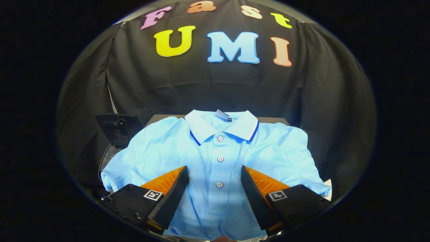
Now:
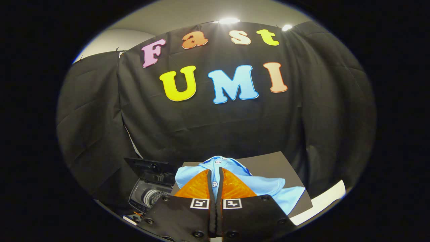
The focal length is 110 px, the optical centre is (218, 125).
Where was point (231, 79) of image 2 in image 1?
[233, 41]
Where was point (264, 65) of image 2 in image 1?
[272, 38]
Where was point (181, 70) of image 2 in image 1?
[179, 29]
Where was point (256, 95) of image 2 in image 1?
[257, 61]
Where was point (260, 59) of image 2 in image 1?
[268, 33]
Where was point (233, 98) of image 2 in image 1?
[230, 58]
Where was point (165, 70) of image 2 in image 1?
[162, 29]
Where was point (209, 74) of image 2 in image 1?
[209, 34]
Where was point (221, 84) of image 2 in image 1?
[220, 44]
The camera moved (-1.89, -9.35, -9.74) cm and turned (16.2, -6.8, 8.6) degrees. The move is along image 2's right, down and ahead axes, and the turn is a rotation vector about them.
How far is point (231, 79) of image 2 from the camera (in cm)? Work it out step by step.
Match in image 1: (233, 41)
Lens distortion: too large to triangulate
Depth ≈ 76.8 cm
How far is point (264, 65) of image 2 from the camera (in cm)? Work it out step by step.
Match in image 1: (272, 38)
Lens distortion: too large to triangulate
Depth ≈ 69.9 cm
